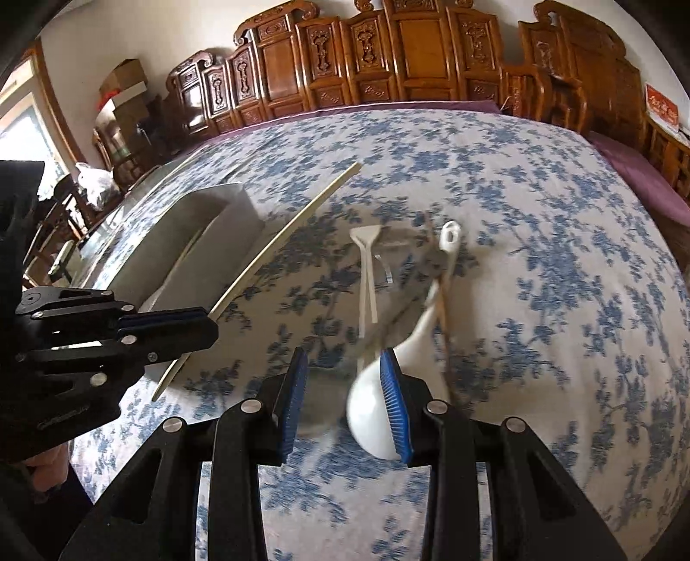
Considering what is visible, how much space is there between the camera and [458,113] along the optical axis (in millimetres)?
426

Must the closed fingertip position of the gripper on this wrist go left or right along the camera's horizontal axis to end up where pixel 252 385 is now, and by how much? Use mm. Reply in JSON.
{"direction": "left", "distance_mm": 63}

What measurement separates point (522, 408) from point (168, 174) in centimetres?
92.4

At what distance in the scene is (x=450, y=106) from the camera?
78.0 centimetres

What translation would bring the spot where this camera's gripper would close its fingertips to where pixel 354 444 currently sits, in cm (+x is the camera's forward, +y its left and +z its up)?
(0.2, -0.5, -4.9)

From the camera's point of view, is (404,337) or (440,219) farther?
(440,219)

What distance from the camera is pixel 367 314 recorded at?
0.18 meters

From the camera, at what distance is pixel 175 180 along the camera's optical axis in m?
0.55

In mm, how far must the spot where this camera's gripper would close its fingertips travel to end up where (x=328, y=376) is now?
37

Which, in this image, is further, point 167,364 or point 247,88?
point 247,88

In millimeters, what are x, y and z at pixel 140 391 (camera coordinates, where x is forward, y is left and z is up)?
(178, 186, -92)

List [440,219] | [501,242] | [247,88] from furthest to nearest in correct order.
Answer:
1. [247,88]
2. [440,219]
3. [501,242]

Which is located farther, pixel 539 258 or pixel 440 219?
pixel 440 219

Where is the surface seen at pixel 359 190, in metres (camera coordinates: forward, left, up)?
(0.283, -0.018, 0.113)

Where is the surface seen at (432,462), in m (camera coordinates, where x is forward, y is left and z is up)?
(0.061, -0.025, -0.049)

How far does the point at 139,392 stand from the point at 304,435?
0.17 m

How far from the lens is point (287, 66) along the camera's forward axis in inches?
37.60

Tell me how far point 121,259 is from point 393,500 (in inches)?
20.70

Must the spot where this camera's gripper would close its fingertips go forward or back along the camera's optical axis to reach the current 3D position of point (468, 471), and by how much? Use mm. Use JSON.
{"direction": "back", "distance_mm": 79}

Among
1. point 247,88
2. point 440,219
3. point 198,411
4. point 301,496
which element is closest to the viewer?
point 301,496

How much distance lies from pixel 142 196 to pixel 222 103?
1.06 metres

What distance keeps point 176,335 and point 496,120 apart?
594 millimetres

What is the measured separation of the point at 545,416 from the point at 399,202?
0.23 meters

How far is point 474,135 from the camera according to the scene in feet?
1.12

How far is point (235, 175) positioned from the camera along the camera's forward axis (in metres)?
0.41

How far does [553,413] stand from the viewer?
109 mm

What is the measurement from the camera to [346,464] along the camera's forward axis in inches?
4.90
